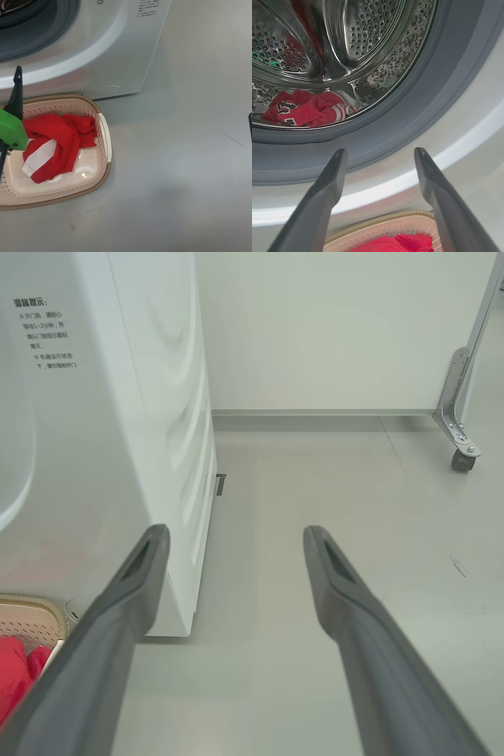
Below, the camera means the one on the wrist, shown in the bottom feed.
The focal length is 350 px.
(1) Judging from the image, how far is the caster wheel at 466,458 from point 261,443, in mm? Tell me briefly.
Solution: Straight-line distance, the caster wheel at 466,458 to point 261,443: 459 mm.
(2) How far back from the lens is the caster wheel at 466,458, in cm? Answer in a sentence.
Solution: From where the picture was taken, the caster wheel at 466,458 is about 77.9 cm away.
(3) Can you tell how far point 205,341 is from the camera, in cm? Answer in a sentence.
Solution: In this image, the depth of point 205,341 is roughly 76.3 cm.
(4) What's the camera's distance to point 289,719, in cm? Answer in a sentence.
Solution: The depth of point 289,719 is 41.9 cm.
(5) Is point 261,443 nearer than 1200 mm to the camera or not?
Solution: Yes.
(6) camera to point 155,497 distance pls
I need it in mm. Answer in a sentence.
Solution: Point 155,497 appears at a camera distance of 318 mm.
